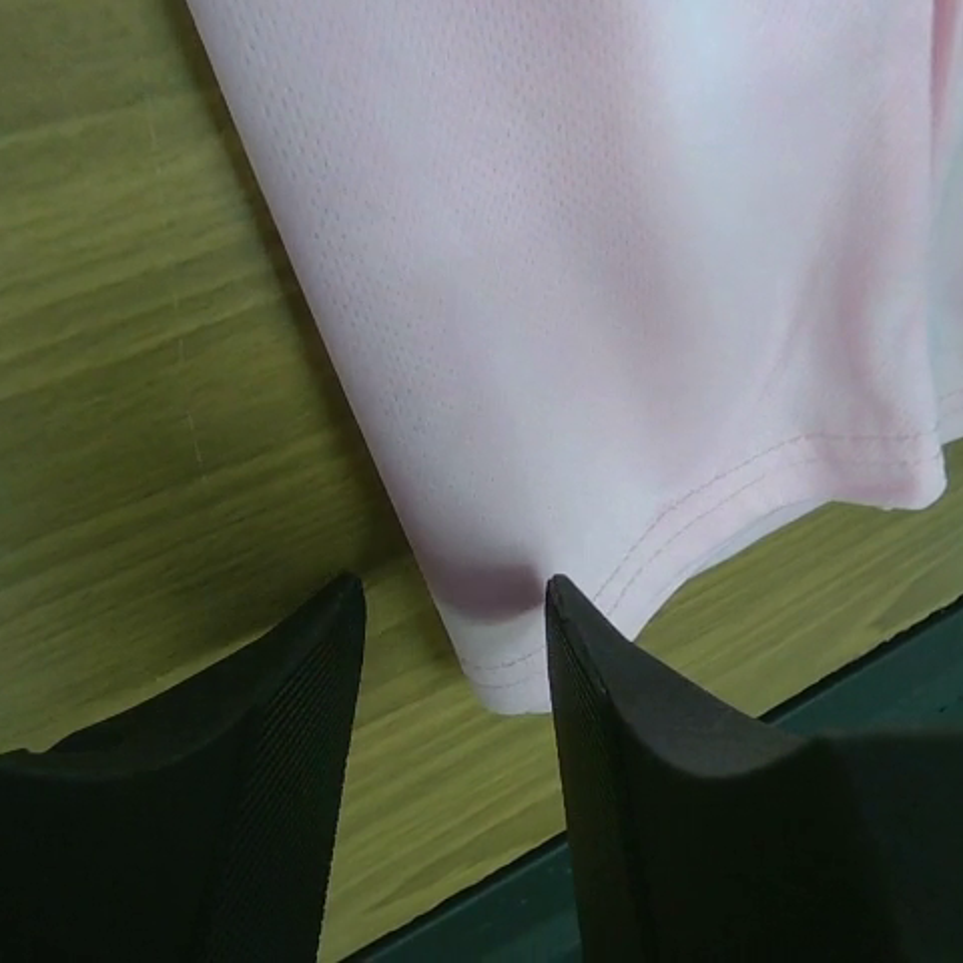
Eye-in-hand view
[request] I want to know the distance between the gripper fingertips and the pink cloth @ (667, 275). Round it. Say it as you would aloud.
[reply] Seven centimetres.
